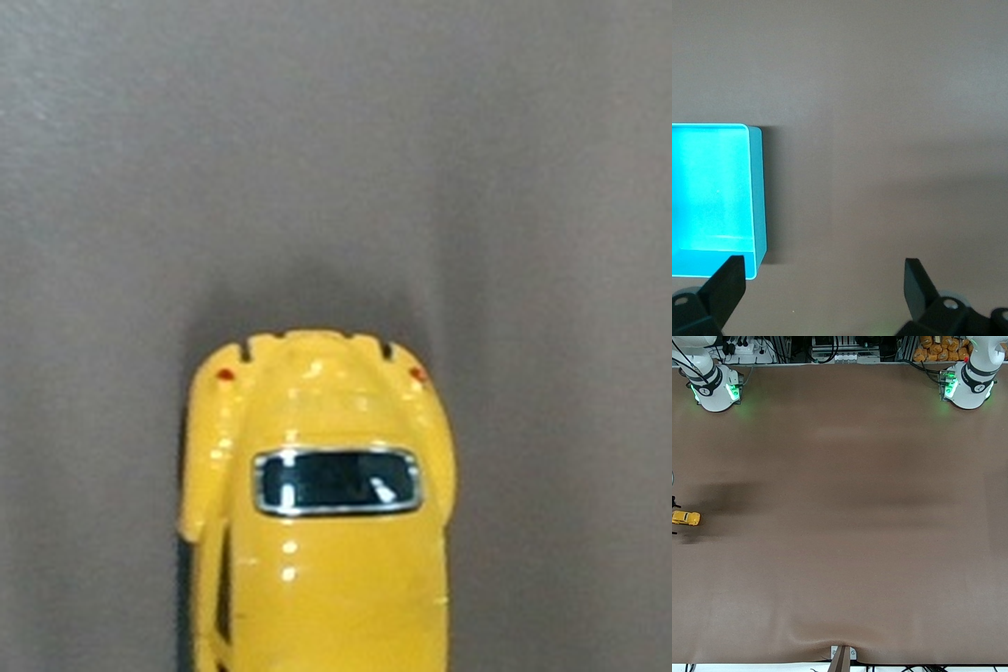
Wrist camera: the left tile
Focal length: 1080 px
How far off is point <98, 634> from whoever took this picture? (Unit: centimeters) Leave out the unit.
20.0

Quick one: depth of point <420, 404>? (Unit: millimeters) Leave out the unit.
186

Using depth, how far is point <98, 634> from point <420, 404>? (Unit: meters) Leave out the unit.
0.075

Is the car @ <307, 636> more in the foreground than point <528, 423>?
Yes.

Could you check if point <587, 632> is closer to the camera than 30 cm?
Yes.

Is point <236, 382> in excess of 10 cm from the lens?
Yes.

